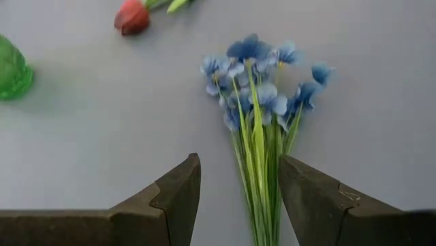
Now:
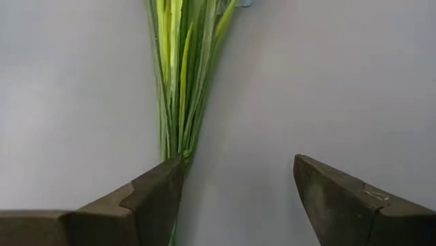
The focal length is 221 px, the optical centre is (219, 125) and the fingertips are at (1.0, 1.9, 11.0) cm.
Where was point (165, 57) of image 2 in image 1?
[254, 181]
